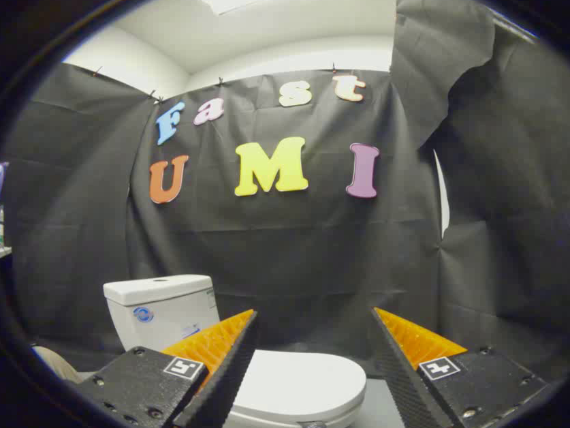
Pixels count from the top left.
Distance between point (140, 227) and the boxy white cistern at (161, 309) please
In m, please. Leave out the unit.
1.143
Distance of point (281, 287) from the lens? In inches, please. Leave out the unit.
44.0
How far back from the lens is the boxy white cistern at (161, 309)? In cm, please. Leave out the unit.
46.0
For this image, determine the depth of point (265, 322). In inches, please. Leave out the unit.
44.5
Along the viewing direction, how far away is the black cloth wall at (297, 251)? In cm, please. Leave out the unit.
111.1
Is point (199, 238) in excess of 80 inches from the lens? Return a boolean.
False
